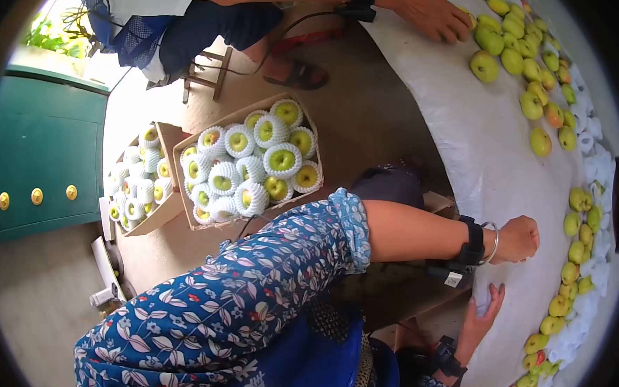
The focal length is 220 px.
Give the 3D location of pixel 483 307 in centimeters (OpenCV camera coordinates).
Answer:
(34.6, 21.5, 26.9)

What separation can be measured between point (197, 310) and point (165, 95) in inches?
40.67

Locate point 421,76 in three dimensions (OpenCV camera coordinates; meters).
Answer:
(0.188, -0.198, 0.286)

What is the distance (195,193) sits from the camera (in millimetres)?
523

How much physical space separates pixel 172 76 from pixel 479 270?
1.026 m

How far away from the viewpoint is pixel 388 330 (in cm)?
65.9

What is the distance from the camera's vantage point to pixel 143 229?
0.707m

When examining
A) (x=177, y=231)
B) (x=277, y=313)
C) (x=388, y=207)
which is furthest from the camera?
(x=177, y=231)

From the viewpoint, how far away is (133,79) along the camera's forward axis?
0.805 meters

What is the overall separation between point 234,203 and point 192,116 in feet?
1.935

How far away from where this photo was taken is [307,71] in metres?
0.686

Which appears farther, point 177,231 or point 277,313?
point 177,231

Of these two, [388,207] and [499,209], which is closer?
[388,207]

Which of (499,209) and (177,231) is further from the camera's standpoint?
(177,231)

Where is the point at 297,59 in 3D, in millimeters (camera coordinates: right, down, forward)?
(-42, -502, 687)

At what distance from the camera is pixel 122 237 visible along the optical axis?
0.934m

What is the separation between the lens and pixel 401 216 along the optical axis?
21.4 centimetres

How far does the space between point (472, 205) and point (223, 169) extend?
20.95 inches

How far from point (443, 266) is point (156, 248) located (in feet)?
3.994

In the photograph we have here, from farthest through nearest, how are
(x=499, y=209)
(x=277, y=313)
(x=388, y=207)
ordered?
(x=499, y=209) > (x=388, y=207) > (x=277, y=313)

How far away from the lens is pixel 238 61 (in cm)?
77.2

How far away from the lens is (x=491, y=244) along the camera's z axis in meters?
0.177

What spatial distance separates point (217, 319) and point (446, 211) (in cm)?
50.5
